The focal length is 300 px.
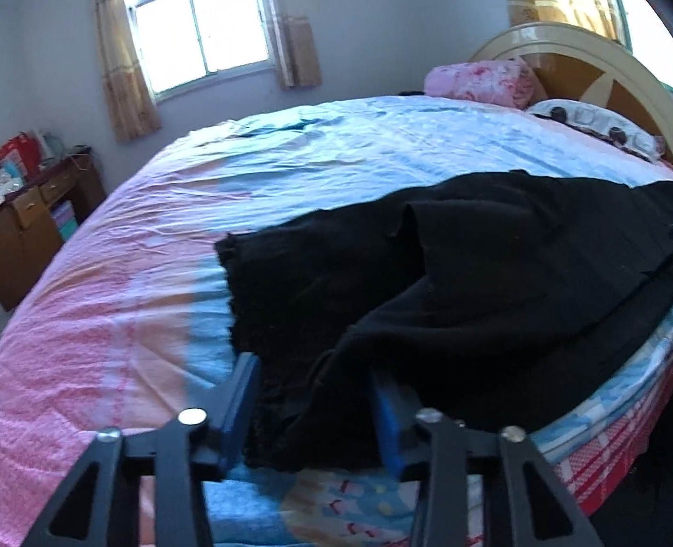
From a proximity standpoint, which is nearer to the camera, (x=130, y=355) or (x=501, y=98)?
(x=130, y=355)

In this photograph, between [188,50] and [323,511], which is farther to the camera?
[188,50]

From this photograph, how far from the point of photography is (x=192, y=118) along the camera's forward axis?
1822 millimetres

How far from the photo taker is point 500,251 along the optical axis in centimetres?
13.2

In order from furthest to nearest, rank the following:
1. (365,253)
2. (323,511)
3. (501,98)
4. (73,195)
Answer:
(73,195)
(501,98)
(365,253)
(323,511)

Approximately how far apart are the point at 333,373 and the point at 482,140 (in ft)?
1.942

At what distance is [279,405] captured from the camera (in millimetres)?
118

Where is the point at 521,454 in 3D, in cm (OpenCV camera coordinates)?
(5.0, 4.6, 5.5)

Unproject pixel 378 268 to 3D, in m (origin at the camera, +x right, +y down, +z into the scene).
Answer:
(0.023, -0.003, 0.162)

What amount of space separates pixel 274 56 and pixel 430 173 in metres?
2.061

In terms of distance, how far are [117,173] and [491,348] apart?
259.8 cm

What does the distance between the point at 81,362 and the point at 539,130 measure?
3.512 ft

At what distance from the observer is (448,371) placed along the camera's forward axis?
103 millimetres

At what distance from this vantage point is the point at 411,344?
9.6 cm

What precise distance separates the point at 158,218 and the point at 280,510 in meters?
0.330

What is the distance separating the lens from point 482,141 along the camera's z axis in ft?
1.630

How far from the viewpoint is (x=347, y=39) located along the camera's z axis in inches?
70.79

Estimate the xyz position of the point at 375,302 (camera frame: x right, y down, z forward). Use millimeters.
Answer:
(20, 15, 149)

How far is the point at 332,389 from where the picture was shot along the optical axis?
0.101 metres

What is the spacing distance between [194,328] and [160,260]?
10.3cm

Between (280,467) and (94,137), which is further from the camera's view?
(94,137)

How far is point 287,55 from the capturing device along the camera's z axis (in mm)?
1670

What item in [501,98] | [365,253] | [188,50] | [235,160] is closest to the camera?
[365,253]
